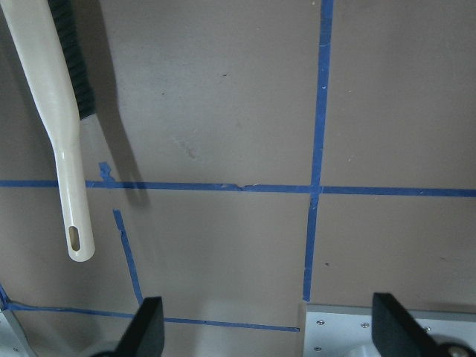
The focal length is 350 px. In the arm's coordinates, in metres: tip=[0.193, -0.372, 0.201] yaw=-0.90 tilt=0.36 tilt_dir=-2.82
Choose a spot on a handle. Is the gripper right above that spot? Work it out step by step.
Handle: at (79, 241)
Spot straight below the gripper: (278, 143)
Offset right in the picture: about -0.182 m
Offset up in the picture: about -0.071 m
Picture right, in the arm's axes = (cos(yaw), sin(yaw)) = (cos(-0.90), sin(-0.90)) = (0.622, -0.783)
Picture up, in the arm's axes = (-sin(yaw), cos(yaw)) = (0.783, 0.622)
Move = offset right * picture right + offset up * picture up = -0.182 * (0.622, -0.783) + (-0.071) * (0.783, 0.622) = (-0.169, 0.098) m
New position = tip + move = (0.193, -0.372) + (-0.169, 0.098) = (0.024, -0.274) m
Distance to move = sqrt((-0.169)^2 + 0.098^2) = 0.195 m
Lined up (within 0.02 m)? 0.195 >= 0.02, so no
